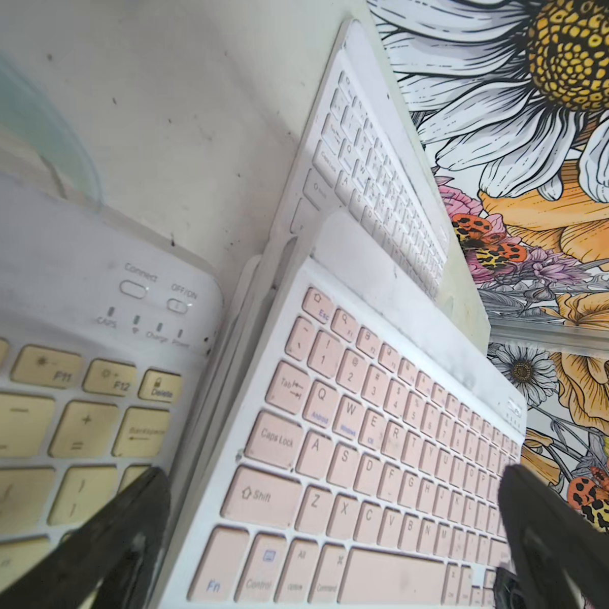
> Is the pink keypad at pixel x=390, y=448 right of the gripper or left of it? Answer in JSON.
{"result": "right"}
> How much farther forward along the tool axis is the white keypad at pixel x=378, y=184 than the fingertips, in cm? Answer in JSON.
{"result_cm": 18.0}
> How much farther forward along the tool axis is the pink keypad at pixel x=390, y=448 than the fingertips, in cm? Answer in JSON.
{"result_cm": 6.7}
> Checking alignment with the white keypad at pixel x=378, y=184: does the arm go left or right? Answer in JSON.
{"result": "right"}
